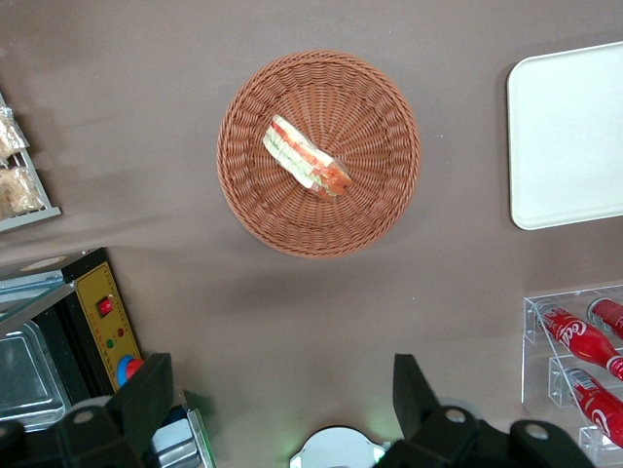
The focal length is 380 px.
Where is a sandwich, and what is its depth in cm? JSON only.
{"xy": [307, 159], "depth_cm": 49.2}
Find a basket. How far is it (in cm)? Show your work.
Position in the image: (244, 186)
Edge pixels: (312, 256), (325, 51)
Size in the image = √((325 - 312)² + (256 - 51)²) = 205 px
Actual size ≈ 28.9 cm
Distance from the camera = focal length × actual size / size in the image = 380 × 28.9 / 205 = 53.6 cm
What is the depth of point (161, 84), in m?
0.565
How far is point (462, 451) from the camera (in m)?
0.091
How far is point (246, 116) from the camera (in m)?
0.550
